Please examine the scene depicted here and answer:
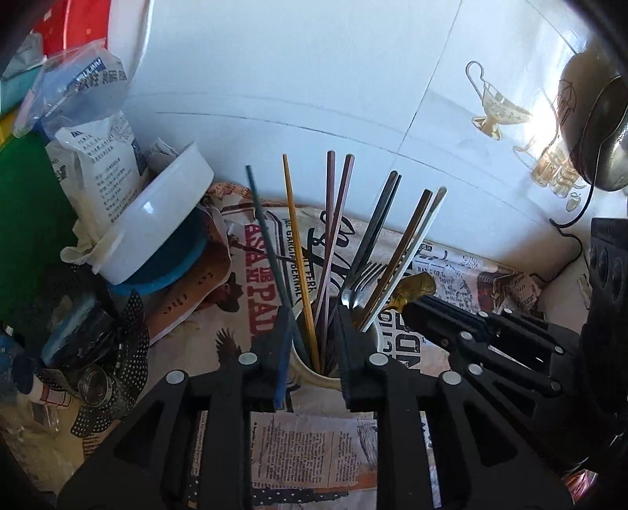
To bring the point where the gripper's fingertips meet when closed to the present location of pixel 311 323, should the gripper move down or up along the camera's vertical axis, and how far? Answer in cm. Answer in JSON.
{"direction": "down", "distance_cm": 2.9}

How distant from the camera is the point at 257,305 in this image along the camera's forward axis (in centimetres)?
30.1

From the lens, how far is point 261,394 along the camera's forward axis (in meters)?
0.067

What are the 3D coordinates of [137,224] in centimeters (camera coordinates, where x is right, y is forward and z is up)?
(-14.3, 15.6, 2.3)

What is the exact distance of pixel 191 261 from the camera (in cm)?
25.6

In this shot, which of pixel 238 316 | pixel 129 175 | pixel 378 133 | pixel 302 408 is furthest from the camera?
pixel 238 316

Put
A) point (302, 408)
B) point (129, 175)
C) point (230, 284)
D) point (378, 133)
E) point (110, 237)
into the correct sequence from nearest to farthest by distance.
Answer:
1. point (110, 237)
2. point (129, 175)
3. point (302, 408)
4. point (378, 133)
5. point (230, 284)

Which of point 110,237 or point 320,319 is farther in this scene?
point 320,319

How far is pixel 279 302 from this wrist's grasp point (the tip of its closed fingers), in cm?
18.7

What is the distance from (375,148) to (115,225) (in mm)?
288

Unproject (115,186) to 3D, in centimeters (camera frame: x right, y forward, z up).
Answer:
(-18.3, 15.9, 6.1)

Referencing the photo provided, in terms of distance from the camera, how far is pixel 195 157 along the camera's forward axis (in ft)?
0.668

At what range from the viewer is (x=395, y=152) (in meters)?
0.273

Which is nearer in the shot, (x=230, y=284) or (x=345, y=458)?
(x=345, y=458)

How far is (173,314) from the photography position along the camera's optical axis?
23.8 cm

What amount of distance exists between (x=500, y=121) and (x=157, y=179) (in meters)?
0.379

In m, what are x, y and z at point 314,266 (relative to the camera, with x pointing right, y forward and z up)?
(0.000, 0.356, -0.020)

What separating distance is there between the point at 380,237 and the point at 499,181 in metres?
0.210

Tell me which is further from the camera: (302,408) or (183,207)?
(302,408)

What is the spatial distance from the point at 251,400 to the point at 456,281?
0.444 metres

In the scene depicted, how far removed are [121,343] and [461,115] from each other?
46.8 centimetres

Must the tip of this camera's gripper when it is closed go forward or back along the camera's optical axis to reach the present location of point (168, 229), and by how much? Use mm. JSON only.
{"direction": "forward", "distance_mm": 52}

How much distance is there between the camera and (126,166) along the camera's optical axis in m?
0.178

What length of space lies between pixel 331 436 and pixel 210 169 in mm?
334

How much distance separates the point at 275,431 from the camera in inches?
8.28

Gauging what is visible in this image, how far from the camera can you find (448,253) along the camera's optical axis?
1.172 feet

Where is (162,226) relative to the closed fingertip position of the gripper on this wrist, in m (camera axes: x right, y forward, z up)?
(-0.130, 0.045, 0.057)
